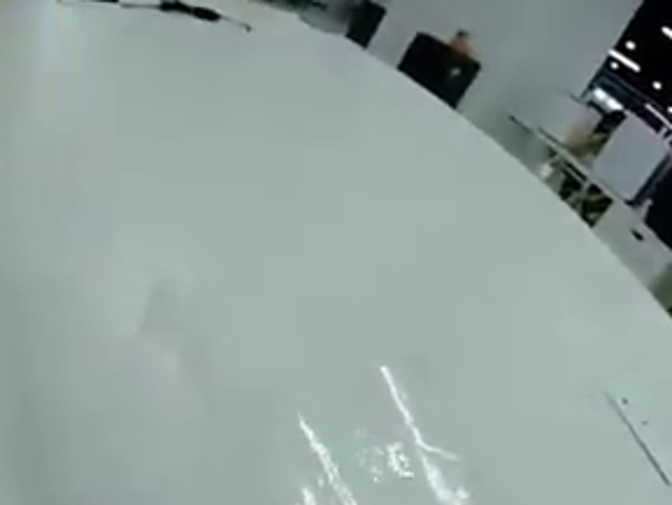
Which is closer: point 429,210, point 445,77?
Point 429,210.
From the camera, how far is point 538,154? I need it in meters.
2.38 m.
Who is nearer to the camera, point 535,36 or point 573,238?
Point 573,238.
